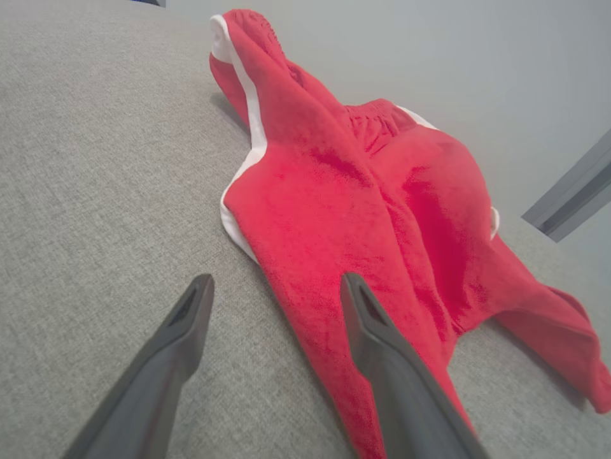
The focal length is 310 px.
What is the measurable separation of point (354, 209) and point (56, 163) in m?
0.160

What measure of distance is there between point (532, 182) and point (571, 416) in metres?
0.472

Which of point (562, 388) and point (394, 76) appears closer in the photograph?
point (562, 388)

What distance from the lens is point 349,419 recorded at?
0.367 ft

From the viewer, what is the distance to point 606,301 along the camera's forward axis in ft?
0.802

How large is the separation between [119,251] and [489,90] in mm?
564

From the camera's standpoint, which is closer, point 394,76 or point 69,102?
point 69,102

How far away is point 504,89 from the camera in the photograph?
1.613ft

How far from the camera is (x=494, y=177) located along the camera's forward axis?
0.554 meters

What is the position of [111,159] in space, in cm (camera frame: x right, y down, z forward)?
(-11.1, -4.0, 16.9)

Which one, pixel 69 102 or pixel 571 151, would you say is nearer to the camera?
pixel 69 102

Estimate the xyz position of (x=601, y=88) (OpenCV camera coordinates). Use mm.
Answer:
(385, -184, 432)

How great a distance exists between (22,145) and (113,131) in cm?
4.9

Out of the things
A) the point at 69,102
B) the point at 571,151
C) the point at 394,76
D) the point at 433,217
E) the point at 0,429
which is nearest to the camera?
the point at 0,429

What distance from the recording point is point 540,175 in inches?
20.42

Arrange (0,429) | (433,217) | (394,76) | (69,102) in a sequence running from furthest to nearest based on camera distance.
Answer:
1. (394,76)
2. (69,102)
3. (433,217)
4. (0,429)

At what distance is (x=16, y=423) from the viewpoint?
87 millimetres

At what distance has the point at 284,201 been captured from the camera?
0.539 ft

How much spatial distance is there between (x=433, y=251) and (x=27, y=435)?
0.583 feet

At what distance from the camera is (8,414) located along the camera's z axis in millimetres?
88

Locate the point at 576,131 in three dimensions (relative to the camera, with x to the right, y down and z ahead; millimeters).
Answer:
(380, -138, 468)

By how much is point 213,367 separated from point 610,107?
58.2 centimetres

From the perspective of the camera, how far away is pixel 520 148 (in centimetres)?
51.4
